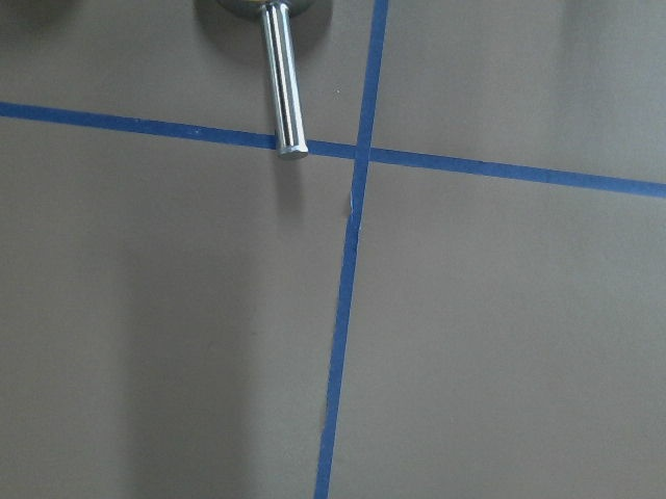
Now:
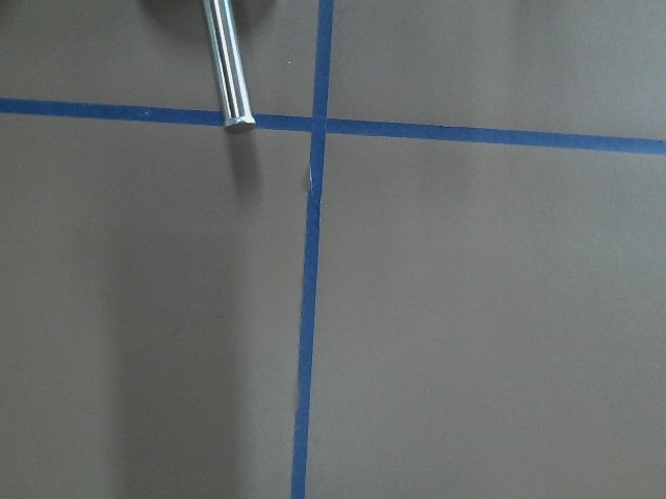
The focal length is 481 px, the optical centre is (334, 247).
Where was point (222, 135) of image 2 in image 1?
[269, 158]
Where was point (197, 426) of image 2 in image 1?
[225, 440]
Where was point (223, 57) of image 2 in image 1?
[281, 87]
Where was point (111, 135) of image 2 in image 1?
[161, 151]
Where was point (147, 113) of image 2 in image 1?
[197, 132]
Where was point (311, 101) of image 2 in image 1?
[357, 130]
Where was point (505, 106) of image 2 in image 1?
[543, 146]
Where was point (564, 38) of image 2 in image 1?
[604, 84]
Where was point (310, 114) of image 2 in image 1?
[355, 143]
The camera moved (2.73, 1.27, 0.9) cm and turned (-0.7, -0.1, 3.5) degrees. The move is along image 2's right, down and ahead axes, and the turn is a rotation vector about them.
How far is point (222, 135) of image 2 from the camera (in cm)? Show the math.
Match in image 1: (269, 158)
Lens distortion: small
Corrected for the turn = (269, 158) rotated by (0.7, 0.1, -3.5) degrees = (264, 156)
Parallax in x = 264 − 222 = 42 px
Pixels from centre = 264 − 334 = -70 px
Depth = (focal length × move right − pixels from centre × move ahead) ÷ parallax = (481 × 2.73 − (-70) × 0.9) ÷ 42 = (1313.13 − (-63)) ÷ 42 = 1376.13 ÷ 42 = 32.8 cm
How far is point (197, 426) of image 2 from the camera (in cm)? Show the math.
Match in image 1: (225, 440)
Lens distortion: small
Corrected for the turn = (225, 440) rotated by (0.7, 0.1, -3.5) degrees = (238, 439)
Parallax in x = 238 − 197 = 41 px
Pixels from centre = 238 − 334 = -96 px
Depth = (focal length × move right − pixels from centre × move ahead) ÷ parallax = (481 × 2.73 − (-96) × 0.9) ÷ 41 = (1313.13 − (-86.4)) ÷ 41 = 1399.53 ÷ 41 = 34.1 cm
